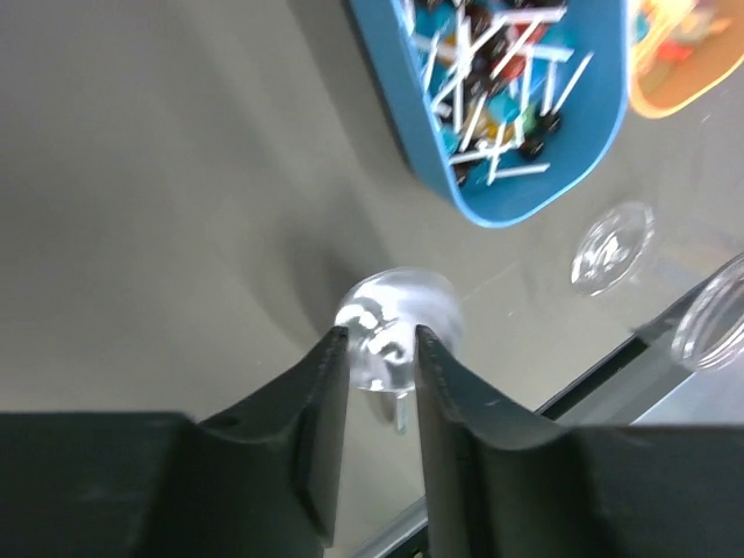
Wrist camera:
Are my fingertips within 3 in of the blue tray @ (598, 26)? Yes or no? -> no
